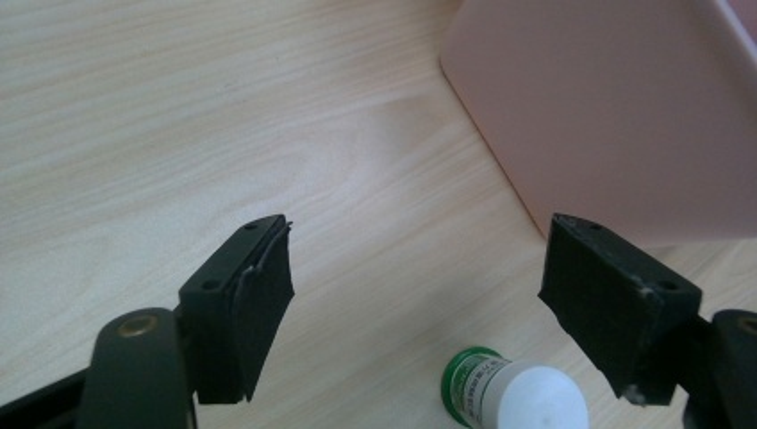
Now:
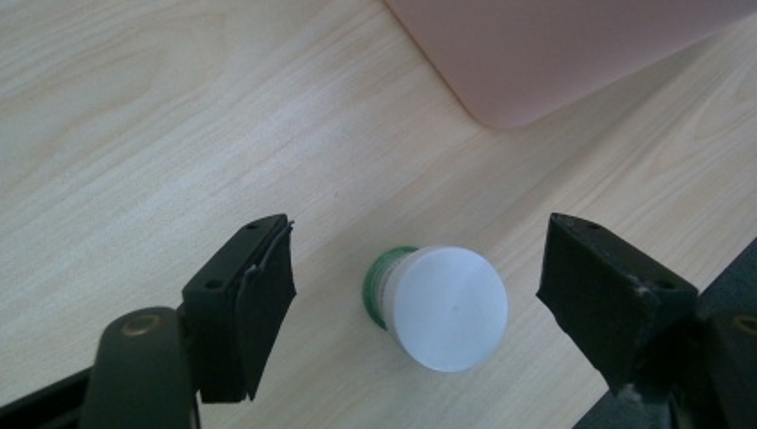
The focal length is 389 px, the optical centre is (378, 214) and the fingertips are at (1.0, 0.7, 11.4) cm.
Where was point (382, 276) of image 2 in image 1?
[468, 377]
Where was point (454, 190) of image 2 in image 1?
[525, 300]
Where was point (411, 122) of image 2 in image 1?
[494, 237]
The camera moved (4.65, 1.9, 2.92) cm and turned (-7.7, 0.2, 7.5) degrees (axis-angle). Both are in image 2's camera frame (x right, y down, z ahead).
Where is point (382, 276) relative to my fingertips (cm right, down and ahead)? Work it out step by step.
Same point in image 1: (468, 377)
Lens distortion: small
Corrected for the turn = (468, 377) rotated by (7.7, -0.2, -7.5) degrees = (479, 306)
Shift in x = 479 - 382 = 97 px
Pixels from centre = 479 - 378 = 101 px
Depth = (focal length · move right - pixels from centre · move ahead) / shift = (389 · 4.65 - 101 · 2.92) / 97 = (1808.85 - 294.92) / 97 = 1513.93 / 97 = 15.6 cm
Right of the camera = (x - centre x) · depth / focal length = (382 - 378) · 15.6 / 389 = 0.2 cm
Down from the camera = (y - centre y) · depth / focal length = (276 - 214) · 15.6 / 389 = 2.5 cm
From the fingertips = (right, down, depth) - fingertips = (0.2, 2.5, 15.6) - (1.0, 0.7, 11.4) = (-0.8, 1.8, 4.2) cm
If I closed now, would that point be between the fingertips? no
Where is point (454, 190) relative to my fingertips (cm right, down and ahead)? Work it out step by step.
Same point in image 1: (525, 300)
Lens distortion: small
Corrected for the turn = (525, 300) rotated by (7.7, -0.2, -7.5) degrees = (527, 227)
Shift in x = 527 - 454 = 73 px
Pixels from centre = 527 - 378 = 149 px
Depth = (focal length · move right - pixels from centre · move ahead) / shift = (389 · 4.65 - 149 · 2.92) / 73 = (1808.85 - 435.08) / 73 = 1373.77 / 73 = 18.8 cm
Right of the camera = (x - centre x) · depth / focal length = (454 - 378) · 18.8 / 389 = 3.7 cm
Down from the camera = (y - centre y) · depth / focal length = (190 - 214) · 18.8 / 389 = -1.2 cm
From the fingertips = (right, down, depth) - fingertips = (3.7, -1.2, 18.8) - (1.0, 0.7, 11.4) = (2.7, -1.9, 7.4) cm
If I closed now, would that point be between the fingertips? no
